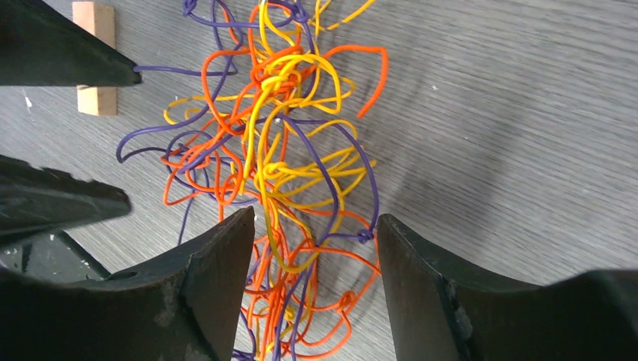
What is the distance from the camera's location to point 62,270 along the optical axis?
0.32 m

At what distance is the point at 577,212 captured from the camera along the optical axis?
0.12m

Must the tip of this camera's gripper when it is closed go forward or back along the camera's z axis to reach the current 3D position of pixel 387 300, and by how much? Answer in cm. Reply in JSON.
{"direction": "back", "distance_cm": 3.0}

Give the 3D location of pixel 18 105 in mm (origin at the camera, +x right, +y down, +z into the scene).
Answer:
(-290, -73, 309)

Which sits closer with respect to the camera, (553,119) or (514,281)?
(514,281)

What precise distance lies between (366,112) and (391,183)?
0.120 ft

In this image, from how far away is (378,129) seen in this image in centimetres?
15.5

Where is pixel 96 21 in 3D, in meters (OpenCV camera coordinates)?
(-0.151, -0.108, 0.217)

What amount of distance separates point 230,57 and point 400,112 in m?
0.10

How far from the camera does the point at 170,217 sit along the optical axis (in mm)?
234

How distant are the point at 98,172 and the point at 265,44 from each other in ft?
0.66

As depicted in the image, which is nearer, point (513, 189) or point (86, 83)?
point (513, 189)

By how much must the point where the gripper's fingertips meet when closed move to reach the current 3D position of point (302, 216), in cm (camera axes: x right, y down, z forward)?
(-0.7, 0.2, 3.2)

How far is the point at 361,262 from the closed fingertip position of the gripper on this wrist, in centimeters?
4.1

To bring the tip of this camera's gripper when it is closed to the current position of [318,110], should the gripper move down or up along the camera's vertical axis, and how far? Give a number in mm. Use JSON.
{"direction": "up", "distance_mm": 53}

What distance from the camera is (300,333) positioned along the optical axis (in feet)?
0.64

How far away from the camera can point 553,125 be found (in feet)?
0.41

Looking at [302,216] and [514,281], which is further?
[302,216]

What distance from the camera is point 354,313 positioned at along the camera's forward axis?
0.18m

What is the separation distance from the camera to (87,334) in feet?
0.15

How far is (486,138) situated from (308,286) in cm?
11.7

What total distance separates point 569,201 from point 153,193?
0.812ft

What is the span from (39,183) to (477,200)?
17.0cm

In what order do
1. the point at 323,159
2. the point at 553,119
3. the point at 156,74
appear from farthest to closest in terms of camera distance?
the point at 156,74, the point at 323,159, the point at 553,119

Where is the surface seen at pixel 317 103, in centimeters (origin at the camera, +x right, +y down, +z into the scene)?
(-0.1, -3.8, 15.8)

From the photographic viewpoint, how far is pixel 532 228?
0.435ft

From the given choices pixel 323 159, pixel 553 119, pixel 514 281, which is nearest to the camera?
pixel 514 281
